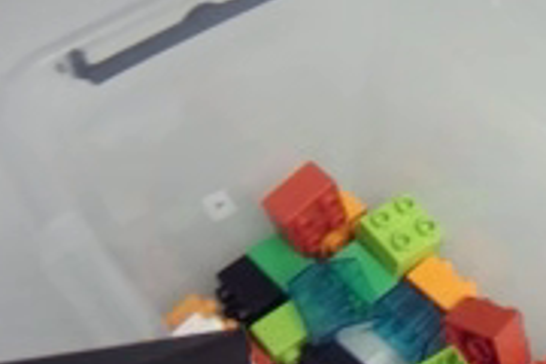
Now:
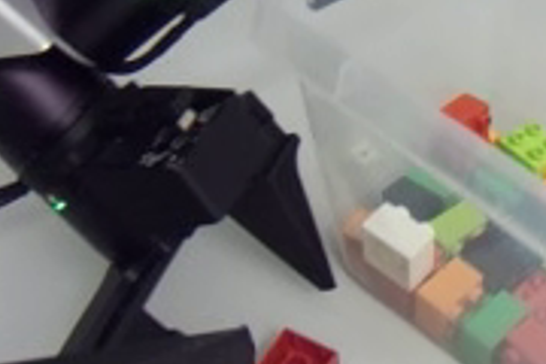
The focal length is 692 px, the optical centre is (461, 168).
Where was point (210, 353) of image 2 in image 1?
on the gripper
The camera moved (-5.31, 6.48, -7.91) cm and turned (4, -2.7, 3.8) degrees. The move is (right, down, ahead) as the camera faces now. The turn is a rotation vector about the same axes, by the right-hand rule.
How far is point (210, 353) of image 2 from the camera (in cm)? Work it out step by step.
In image 1: it moves with the camera, so can't triangulate
Depth ≈ 8.9 cm
